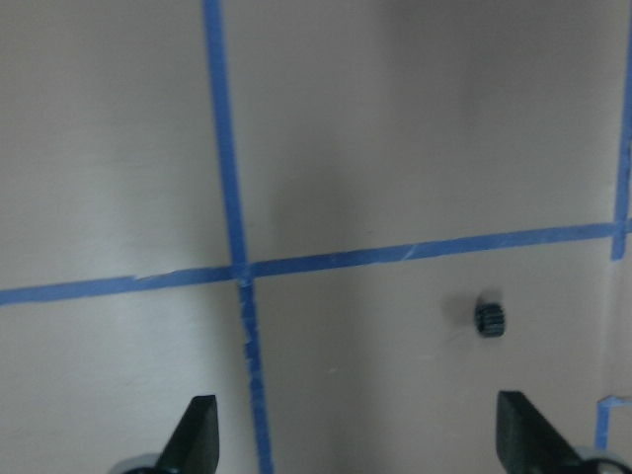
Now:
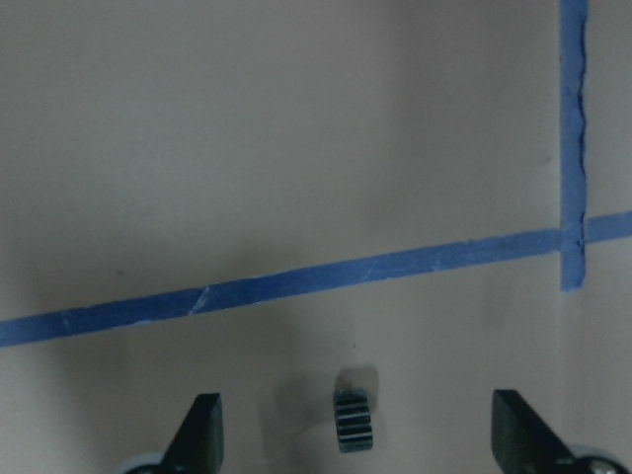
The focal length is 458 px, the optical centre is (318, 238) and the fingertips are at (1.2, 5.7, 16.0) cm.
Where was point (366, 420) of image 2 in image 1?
[501, 317]
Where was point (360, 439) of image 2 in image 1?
[497, 328]
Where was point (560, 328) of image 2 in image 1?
[609, 282]
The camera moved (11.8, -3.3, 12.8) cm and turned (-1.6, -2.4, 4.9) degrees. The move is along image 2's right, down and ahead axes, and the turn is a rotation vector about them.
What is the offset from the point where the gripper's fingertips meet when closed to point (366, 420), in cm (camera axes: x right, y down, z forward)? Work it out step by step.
Match in image 1: (501, 317)
Lens distortion: small
Corrected for the turn = (501, 317) rotated by (1.6, 2.4, -4.9) degrees = (529, 288)
Disparity in x = 529 - 366 = 163 px
Pixels from centre = 529 - 318 = 211 px
Depth = (focal length * move right - pixels from centre * move ahead) / disparity = (458 * 11.8 - 211 * 12.8) / 163 = (5404.4 - 2700.8) / 163 = 2703.6 / 163 = 16.6 cm
Right of the camera = (x - centre x) * depth / focal length = (366 - 318) * 16.6 / 458 = 1.7 cm
Down from the camera = (y - centre y) * depth / focal length = (420 - 238) * 16.6 / 458 = 6.6 cm
From the fingertips = (right, down, depth) - fingertips = (1.7, 6.6, 16.6) - (1.2, 5.7, 16.0) = (0.5, 0.9, 0.6) cm
Is that point where the fingertips would close? yes
